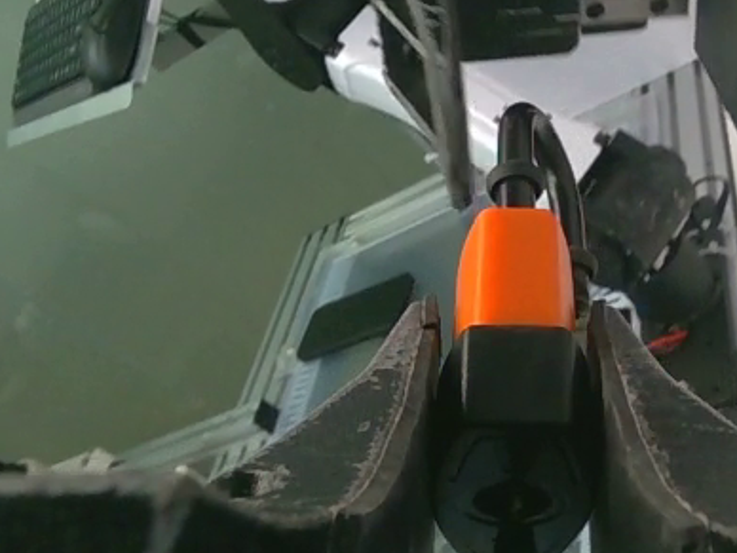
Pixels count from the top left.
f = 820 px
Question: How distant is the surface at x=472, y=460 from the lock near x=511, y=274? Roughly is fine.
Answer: 0.03 m.

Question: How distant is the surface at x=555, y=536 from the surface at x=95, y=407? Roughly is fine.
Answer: 1.87 m.

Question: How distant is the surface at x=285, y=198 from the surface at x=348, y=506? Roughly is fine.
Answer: 1.39 m.

